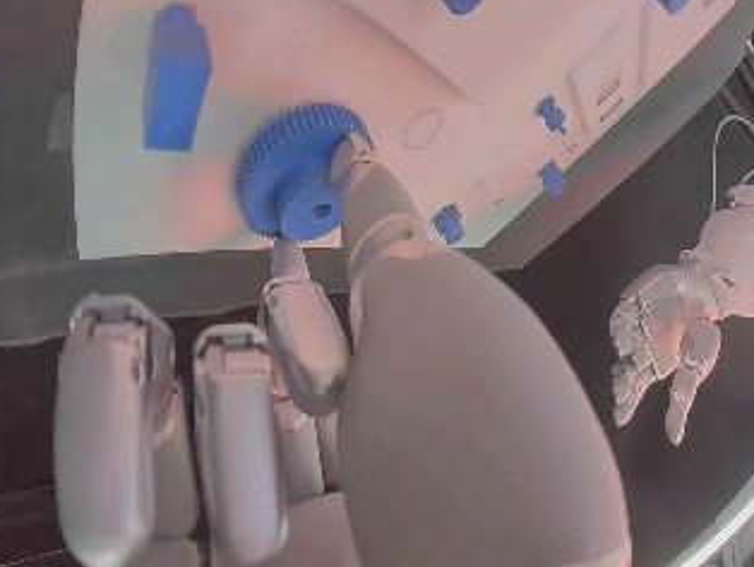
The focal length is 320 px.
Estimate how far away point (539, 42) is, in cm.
12.0
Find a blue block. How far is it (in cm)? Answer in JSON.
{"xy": [176, 75], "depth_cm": 5.4}
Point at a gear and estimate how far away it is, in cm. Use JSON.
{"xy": [296, 169], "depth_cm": 11.5}
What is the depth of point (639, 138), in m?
0.37
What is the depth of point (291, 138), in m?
0.10
